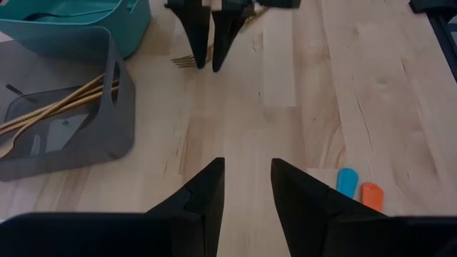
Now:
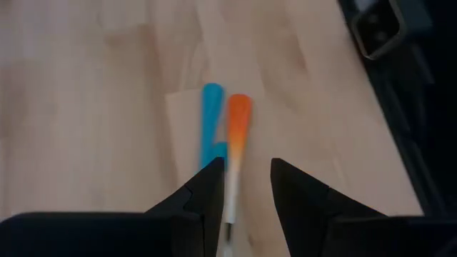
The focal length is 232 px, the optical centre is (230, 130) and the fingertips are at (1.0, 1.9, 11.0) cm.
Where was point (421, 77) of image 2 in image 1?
out of view
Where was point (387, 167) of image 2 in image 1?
out of view
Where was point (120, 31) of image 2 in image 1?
[274, 108]
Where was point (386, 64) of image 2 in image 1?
out of view
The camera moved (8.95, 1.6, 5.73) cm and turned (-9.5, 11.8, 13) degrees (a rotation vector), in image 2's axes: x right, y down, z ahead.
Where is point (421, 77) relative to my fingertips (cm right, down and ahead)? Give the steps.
Same point in image 1: out of view, so can't triangulate
Depth by eye: about 19.3 cm
Right of the camera: about 16.2 cm
Down from the camera: about -4.5 cm
Offset = (right, down, depth) - fingertips = (16.2, -4.5, 19.3) - (1.0, 1.9, 11.0) = (15.2, -6.4, 8.3) cm
Between the fingers? no
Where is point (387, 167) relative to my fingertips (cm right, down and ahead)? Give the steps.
Same point in image 1: out of view, so can't triangulate
Depth by eye: about 19.7 cm
Right of the camera: about 13.5 cm
Down from the camera: about 3.2 cm
Offset = (right, down, depth) - fingertips = (13.5, 3.2, 19.7) - (1.0, 1.9, 11.0) = (12.5, 1.3, 8.7) cm
Between the fingers? no
